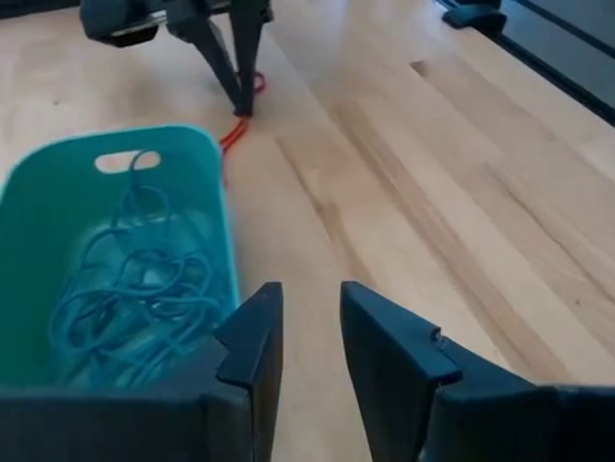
Between the spot at (115, 258) and the spot at (610, 410), the object deeper in the scene is the spot at (115, 258).
Along the camera's viewing axis, the spot at (442, 184) is 27.5 cm out.
The direct distance between the spot at (370, 149) and the spot at (115, 258) works out to 18.2 cm.
Between the spot at (100, 86) and the spot at (137, 340), the one that lies farther from the camera is the spot at (100, 86).
In the comparison between the spot at (393, 273) and the spot at (370, 149), the closer to the camera is the spot at (393, 273).
The distance of the spot at (100, 86) from the spot at (610, 410) is about 39.4 cm.
